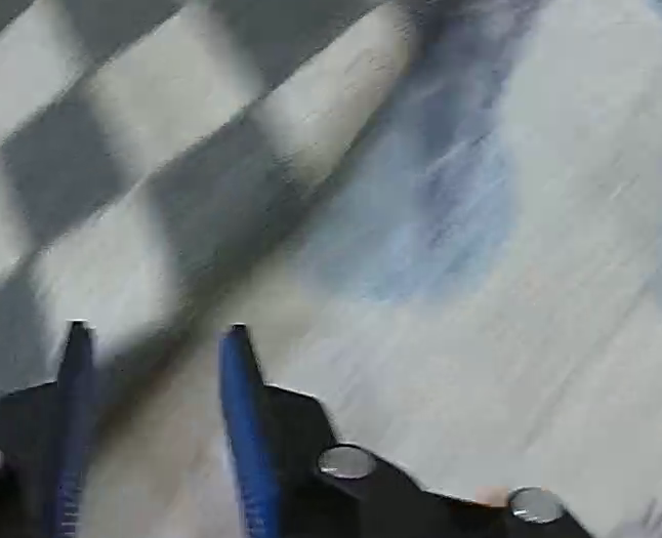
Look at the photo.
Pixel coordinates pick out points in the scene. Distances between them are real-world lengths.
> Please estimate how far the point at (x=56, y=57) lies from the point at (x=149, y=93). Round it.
5cm.
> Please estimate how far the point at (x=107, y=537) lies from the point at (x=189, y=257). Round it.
9cm.
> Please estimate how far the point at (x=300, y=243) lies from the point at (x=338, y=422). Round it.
5cm.
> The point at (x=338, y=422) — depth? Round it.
17cm.
